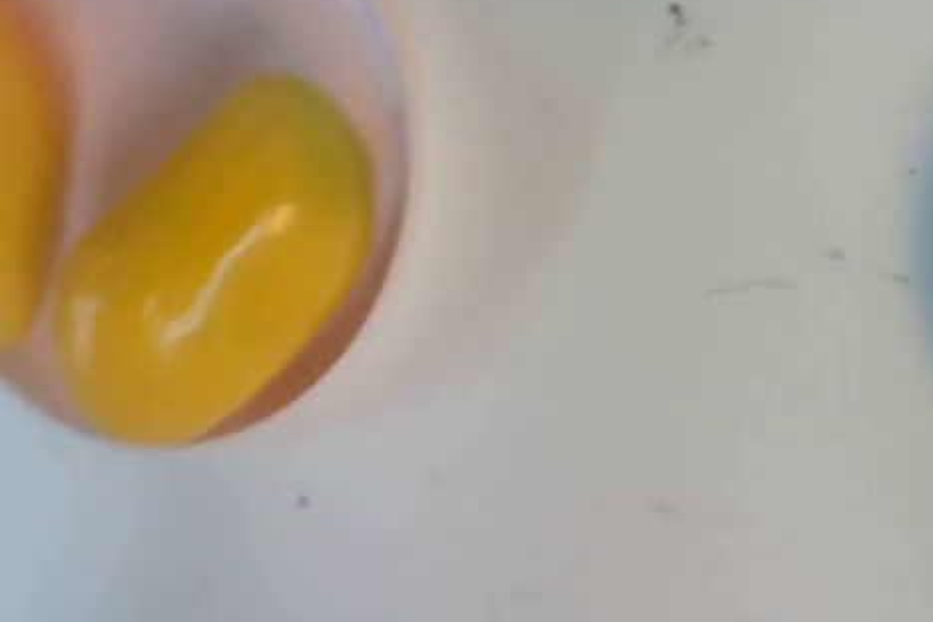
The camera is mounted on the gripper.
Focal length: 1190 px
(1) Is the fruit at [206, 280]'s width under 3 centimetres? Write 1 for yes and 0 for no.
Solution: 0
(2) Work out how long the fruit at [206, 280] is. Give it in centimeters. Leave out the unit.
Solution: 11
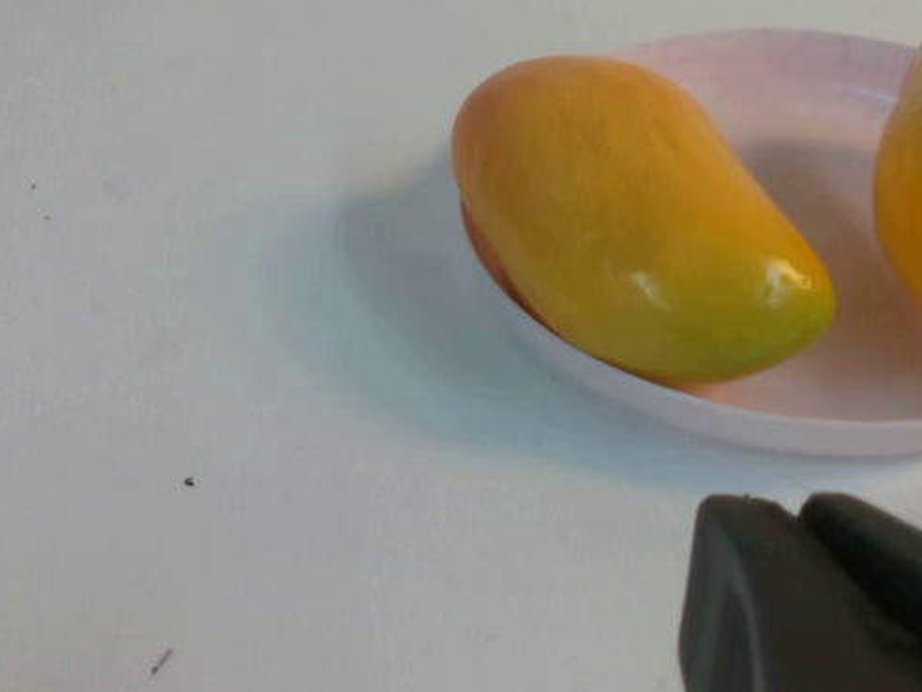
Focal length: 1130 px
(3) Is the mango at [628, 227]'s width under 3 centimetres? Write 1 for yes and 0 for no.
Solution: 0
